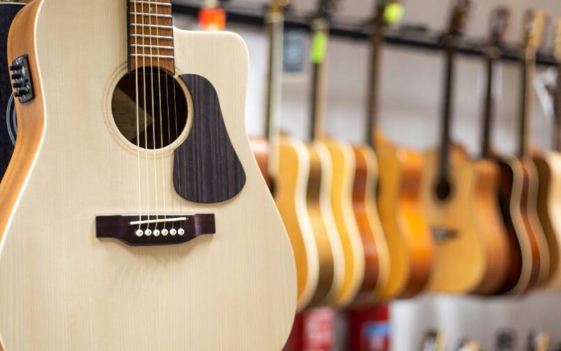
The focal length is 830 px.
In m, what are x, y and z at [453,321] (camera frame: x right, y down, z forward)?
(0.76, 0.63, 3.60)

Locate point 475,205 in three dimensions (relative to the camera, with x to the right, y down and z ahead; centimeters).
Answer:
(67, 10, 281)

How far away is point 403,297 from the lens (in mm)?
2657

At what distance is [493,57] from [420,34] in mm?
283

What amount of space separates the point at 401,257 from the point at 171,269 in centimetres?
152

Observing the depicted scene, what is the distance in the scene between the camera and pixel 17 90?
1180 mm

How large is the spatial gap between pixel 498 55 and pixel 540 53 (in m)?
0.36

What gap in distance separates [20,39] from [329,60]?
2.11 metres

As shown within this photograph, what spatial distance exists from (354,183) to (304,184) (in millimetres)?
208

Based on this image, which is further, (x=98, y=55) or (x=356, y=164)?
(x=356, y=164)

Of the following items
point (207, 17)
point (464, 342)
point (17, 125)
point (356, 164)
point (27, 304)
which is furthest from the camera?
point (464, 342)

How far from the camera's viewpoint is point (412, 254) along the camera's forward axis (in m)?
2.61

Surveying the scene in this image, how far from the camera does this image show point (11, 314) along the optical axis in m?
1.05

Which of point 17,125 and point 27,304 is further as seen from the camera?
point 17,125

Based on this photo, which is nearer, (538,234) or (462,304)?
(538,234)

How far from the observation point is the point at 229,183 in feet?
4.10

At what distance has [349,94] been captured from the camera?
325 cm

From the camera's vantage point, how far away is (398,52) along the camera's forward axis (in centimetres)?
341

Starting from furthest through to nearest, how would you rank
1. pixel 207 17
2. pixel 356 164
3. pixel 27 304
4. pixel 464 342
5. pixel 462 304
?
pixel 462 304 → pixel 464 342 → pixel 356 164 → pixel 207 17 → pixel 27 304

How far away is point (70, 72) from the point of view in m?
1.15

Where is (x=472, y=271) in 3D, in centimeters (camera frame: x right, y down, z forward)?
(64, 32, 274)

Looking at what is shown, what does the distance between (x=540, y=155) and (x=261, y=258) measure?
207 centimetres

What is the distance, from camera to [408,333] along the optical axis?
11.2ft
